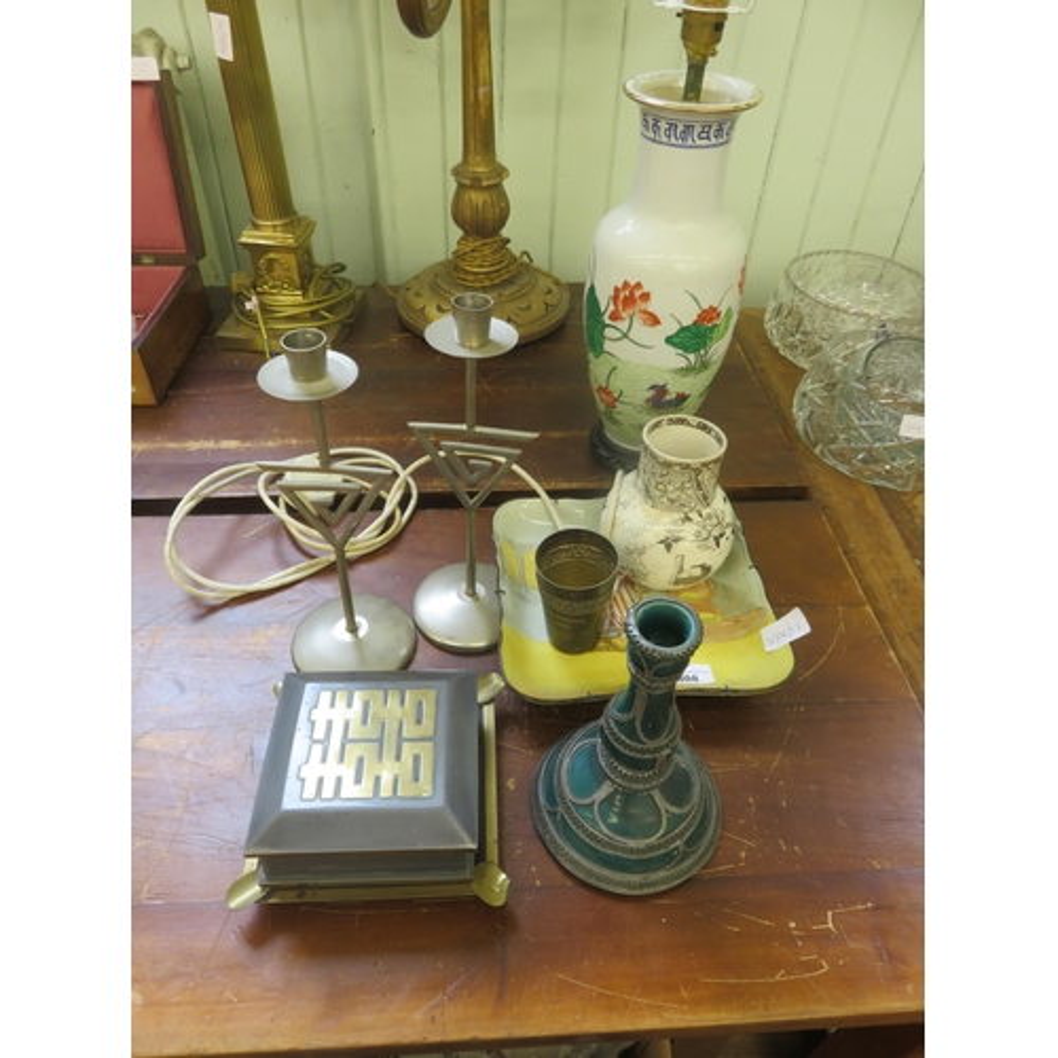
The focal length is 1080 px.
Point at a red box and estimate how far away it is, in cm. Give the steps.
Pixel: (161, 244)
Endpoints: (161, 70), (161, 396)
Apparent span = 396 - 70 = 326 px
Physical span ≈ 28.1 cm
Depth = focal length · physical span / apparent span = 1080 · 28.1 / 326 = 93.1 cm
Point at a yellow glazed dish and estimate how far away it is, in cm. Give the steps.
Pixel: (606, 663)
Endpoints: (500, 593), (792, 654)
Apparent span = √((792 - 500)² + (654 - 593)²) = 298 px
Physical span ≈ 19.4 cm
Depth = focal length · physical span / apparent span = 1080 · 19.4 / 298 = 70.3 cm
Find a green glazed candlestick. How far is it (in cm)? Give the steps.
Pixel: (633, 773)
Endpoints: (610, 891), (667, 597)
Apparent span = √((667 - 610)² + (891 - 597)²) = 299 px
Physical span ≈ 16.8 cm
Depth = focal length · physical span / apparent span = 1080 · 16.8 / 299 = 60.7 cm
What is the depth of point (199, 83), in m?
0.980
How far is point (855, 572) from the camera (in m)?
0.788
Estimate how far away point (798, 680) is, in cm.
70.3
